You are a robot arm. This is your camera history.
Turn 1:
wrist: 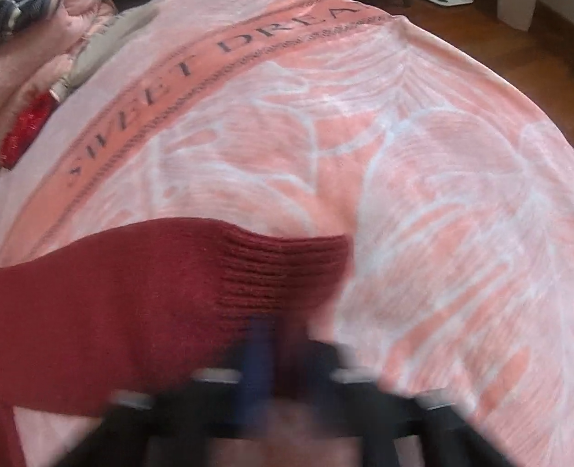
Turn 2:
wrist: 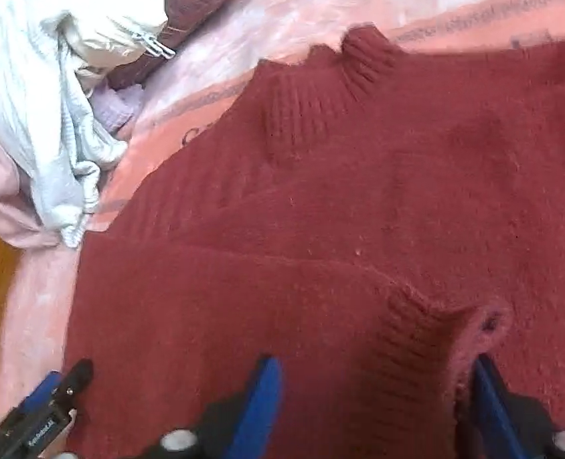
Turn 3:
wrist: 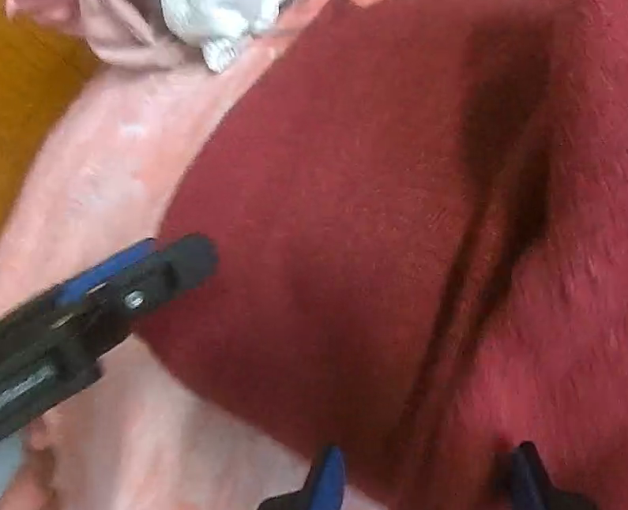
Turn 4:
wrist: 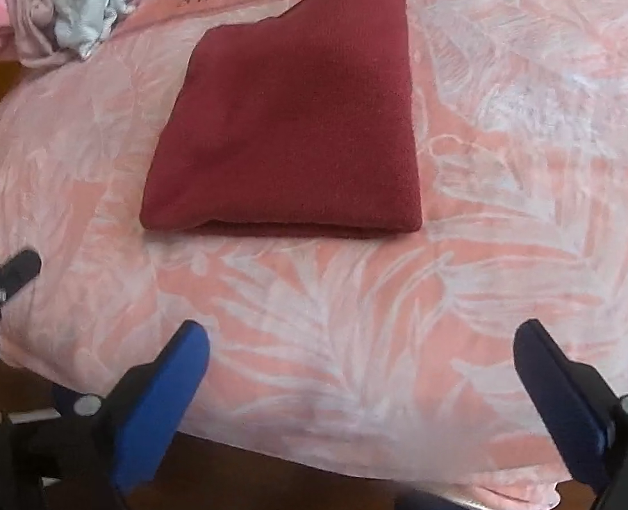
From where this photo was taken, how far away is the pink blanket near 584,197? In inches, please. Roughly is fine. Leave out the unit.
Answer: 9
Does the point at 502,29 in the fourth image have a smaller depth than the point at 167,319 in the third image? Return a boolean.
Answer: false
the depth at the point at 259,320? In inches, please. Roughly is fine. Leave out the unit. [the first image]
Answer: 5
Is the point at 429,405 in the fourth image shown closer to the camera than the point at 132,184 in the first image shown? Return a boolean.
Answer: false
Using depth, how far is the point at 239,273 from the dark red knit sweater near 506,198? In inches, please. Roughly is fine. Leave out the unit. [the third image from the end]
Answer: 6
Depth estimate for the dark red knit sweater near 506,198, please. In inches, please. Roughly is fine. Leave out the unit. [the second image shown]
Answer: 6
